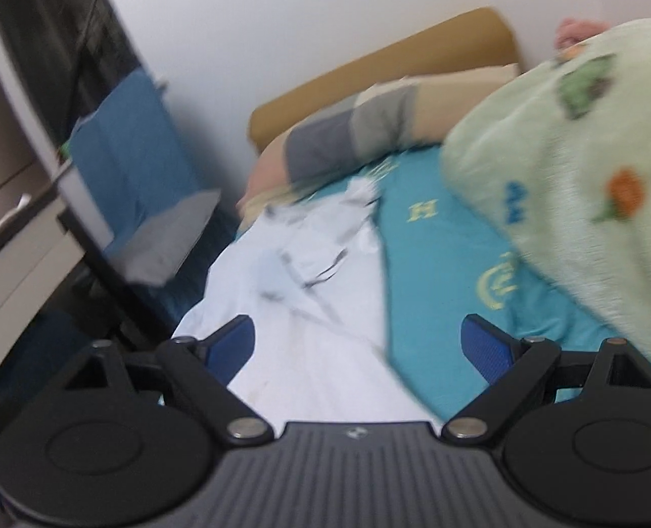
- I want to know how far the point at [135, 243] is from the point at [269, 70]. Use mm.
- about 716mm
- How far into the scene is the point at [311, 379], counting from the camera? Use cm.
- about 37.2cm
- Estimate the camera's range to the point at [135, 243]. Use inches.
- about 44.3in
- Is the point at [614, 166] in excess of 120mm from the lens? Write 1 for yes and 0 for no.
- 1
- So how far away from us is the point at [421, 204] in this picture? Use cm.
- about 56.2cm
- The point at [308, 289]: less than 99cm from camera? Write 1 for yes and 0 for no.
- 1
